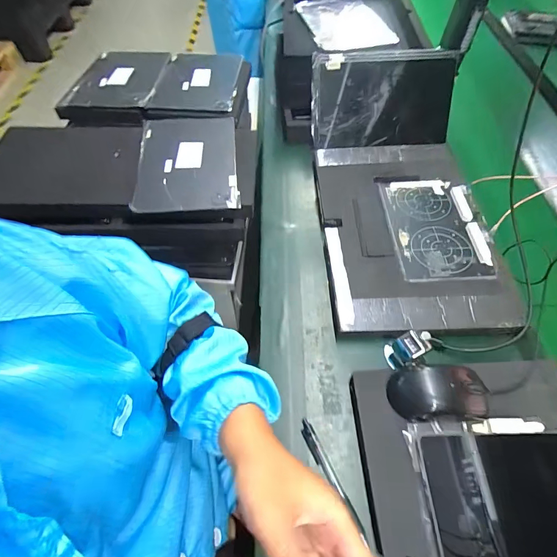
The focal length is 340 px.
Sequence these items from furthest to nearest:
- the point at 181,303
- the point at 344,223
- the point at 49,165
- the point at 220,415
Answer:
the point at 49,165, the point at 344,223, the point at 181,303, the point at 220,415

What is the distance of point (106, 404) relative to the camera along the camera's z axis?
9.92 inches

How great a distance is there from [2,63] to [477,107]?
2150 mm

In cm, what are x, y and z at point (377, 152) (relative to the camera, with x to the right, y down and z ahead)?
(18.8, -24.1, 65.2)

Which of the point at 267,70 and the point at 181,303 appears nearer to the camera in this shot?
the point at 181,303

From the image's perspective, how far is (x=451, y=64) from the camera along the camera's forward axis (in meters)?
0.63

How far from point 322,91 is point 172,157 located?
30.4 cm

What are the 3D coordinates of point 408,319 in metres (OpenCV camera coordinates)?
(0.179, 0.057, 0.469)

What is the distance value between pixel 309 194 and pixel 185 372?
40.9 centimetres

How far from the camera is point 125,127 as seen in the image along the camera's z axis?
653 millimetres

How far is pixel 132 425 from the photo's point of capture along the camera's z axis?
0.939 feet

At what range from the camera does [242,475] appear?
263 mm

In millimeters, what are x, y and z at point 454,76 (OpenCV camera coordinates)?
(339, -390, 658)

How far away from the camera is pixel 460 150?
4.636 ft

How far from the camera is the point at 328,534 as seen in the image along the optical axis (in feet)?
0.82

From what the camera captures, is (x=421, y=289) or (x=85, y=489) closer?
(x=85, y=489)

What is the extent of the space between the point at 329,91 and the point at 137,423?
62.1 cm

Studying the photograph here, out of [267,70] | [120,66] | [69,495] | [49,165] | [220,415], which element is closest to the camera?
[69,495]

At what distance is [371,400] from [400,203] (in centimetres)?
33.1

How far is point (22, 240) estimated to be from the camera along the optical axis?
0.23 metres

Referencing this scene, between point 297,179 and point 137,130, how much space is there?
1.040ft

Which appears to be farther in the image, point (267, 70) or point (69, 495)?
point (267, 70)

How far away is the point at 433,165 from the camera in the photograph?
2.127 ft
